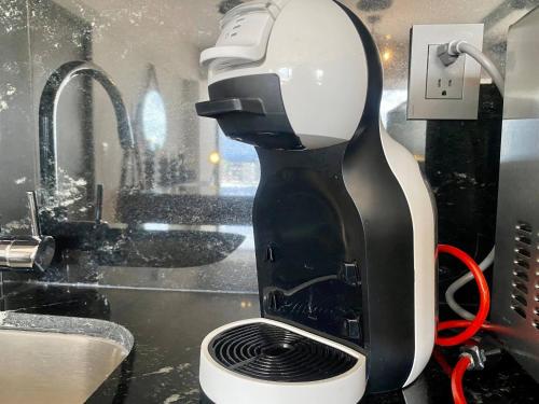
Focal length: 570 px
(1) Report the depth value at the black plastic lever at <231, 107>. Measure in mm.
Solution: Roughly 523 mm from the viewpoint.
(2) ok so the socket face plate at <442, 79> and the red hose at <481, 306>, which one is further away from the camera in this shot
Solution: Probably the socket face plate.
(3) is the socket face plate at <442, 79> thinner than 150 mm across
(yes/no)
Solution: Yes
